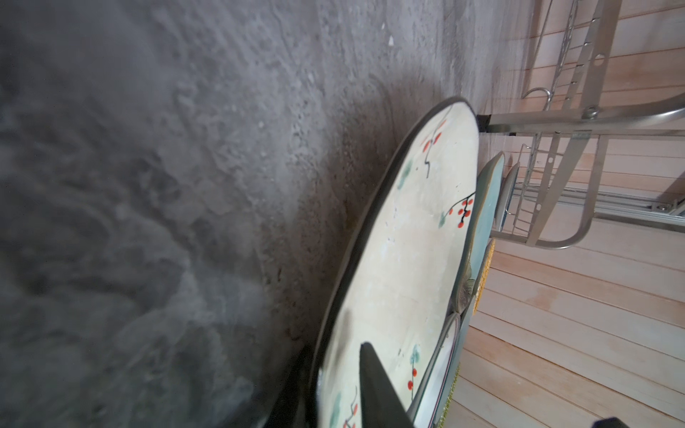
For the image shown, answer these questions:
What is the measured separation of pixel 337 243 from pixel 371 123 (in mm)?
45

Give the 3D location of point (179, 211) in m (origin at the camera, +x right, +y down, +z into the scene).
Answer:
(-0.031, -0.001, 0.048)

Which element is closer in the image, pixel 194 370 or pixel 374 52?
pixel 194 370

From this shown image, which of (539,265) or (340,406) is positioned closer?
(340,406)

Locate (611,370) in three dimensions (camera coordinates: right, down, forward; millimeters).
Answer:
(659, 338, 572)

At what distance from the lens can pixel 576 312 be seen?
0.633 m

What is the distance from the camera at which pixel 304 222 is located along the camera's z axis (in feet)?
0.246

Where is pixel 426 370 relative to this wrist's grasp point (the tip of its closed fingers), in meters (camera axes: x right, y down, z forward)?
(0.074, 0.067, 0.103)

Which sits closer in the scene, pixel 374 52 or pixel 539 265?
pixel 374 52

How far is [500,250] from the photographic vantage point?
0.759m

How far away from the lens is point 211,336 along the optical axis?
2.32 inches

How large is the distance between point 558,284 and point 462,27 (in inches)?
31.75

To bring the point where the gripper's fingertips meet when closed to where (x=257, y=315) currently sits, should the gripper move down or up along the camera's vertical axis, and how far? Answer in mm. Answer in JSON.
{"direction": "up", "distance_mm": 25}

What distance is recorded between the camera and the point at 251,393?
0.073 meters

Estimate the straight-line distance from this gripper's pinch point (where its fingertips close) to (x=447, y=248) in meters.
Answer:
0.125

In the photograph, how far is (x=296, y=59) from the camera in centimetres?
6.1

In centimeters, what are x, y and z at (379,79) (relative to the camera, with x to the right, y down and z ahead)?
(1.6, -4.9, 9.0)

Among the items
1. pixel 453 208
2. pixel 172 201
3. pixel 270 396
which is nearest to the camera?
pixel 172 201

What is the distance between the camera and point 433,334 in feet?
0.657

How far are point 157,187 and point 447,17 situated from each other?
0.507ft

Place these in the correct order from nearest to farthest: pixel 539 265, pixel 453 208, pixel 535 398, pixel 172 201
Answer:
pixel 172 201 < pixel 453 208 < pixel 535 398 < pixel 539 265

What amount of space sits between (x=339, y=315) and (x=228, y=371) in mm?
34

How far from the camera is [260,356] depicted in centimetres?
7.3

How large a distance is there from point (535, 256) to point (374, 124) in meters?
0.861

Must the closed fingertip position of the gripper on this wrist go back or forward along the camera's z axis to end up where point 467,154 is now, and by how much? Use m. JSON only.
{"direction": "forward", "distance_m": 0.057}

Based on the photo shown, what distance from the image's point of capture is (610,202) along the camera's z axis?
2.233 ft
